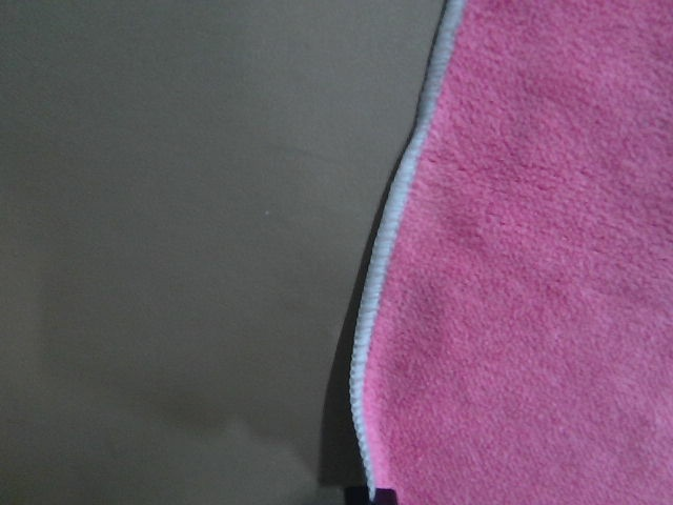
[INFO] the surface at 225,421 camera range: 16.9 centimetres.
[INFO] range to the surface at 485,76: 16.1 centimetres.
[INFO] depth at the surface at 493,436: 16.9 centimetres.
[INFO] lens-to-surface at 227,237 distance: 16.4 centimetres.
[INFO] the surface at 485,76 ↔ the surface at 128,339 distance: 14.8 centimetres.
